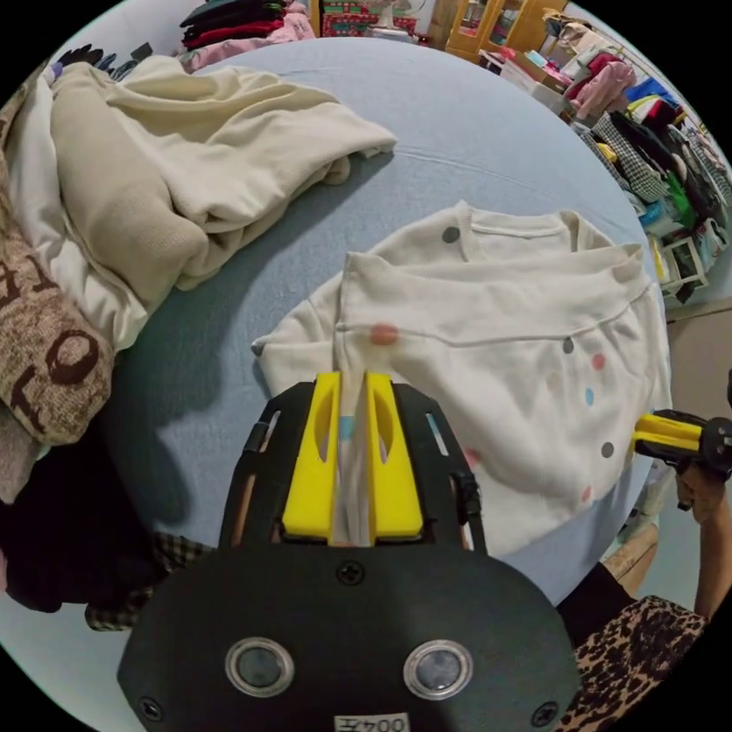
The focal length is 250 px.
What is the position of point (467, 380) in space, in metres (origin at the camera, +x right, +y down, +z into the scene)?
(0.085, 0.011, 0.197)

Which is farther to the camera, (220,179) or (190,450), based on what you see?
(190,450)

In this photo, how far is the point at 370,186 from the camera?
23.5 cm

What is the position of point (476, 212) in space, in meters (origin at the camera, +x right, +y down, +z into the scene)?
(0.130, -0.178, 0.242)

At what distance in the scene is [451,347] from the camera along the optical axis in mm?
203

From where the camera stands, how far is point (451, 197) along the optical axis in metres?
0.24

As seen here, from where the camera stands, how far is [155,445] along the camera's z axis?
194mm

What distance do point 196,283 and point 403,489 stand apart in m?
0.25

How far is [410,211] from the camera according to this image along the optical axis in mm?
236

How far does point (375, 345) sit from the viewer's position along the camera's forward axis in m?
0.20

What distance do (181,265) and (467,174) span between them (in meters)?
0.33

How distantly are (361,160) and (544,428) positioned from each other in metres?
0.35

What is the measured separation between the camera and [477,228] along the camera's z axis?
0.784ft

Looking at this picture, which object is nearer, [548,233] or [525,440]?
[525,440]

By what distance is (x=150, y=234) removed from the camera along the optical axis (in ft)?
0.31

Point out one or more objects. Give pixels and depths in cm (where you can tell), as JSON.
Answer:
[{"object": "big bed", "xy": [469, 119]}, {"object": "white spotted long sleeve", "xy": [496, 355], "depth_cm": 19.9}]

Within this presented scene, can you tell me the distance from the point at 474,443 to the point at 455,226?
7.93 inches
